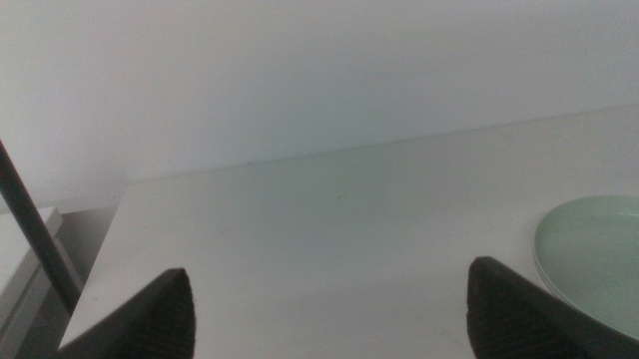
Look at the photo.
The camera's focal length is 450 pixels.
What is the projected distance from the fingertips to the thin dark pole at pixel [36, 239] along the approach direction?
Around 10.2 in
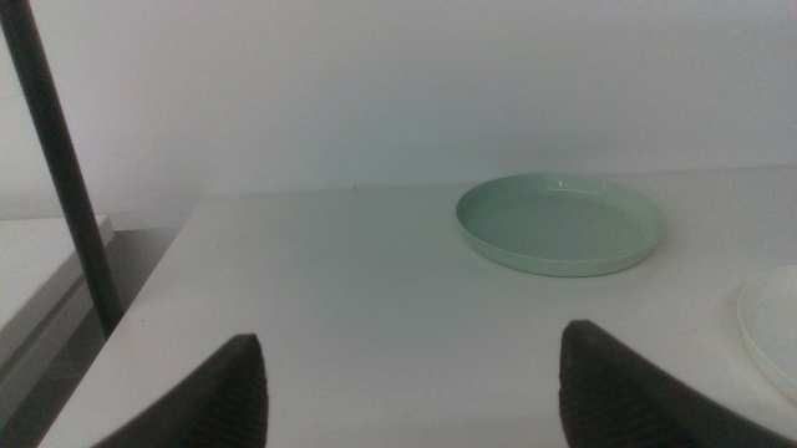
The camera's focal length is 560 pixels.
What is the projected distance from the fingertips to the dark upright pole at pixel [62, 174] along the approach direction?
Around 10.4 in
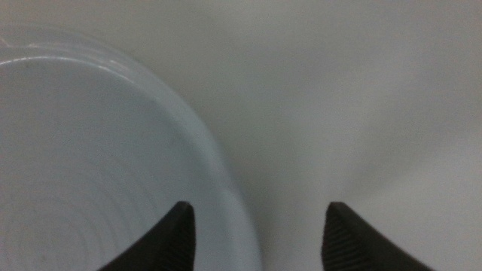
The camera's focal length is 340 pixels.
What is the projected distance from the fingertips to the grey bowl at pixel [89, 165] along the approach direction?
Around 1.8 in
